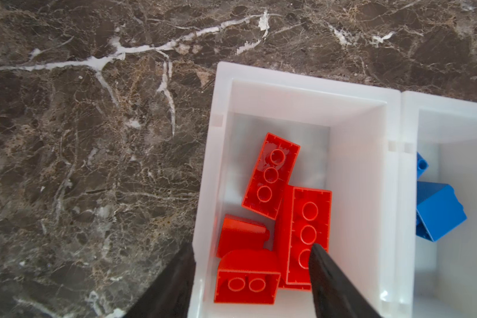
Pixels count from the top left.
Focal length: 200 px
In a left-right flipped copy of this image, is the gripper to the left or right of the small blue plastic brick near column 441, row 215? right
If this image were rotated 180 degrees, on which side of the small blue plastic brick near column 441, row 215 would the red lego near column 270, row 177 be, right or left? right
